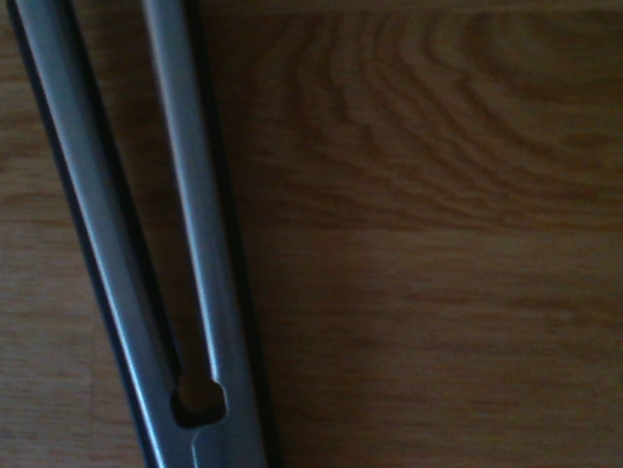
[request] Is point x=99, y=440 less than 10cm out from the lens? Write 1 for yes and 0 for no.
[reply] 0
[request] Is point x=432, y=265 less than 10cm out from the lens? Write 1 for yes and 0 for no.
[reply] 0
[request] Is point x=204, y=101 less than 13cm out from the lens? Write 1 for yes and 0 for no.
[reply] 0
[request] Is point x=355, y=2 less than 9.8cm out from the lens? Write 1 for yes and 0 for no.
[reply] 0
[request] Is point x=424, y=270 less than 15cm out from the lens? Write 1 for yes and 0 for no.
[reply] 0
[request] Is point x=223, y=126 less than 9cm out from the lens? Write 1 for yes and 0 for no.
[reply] 0
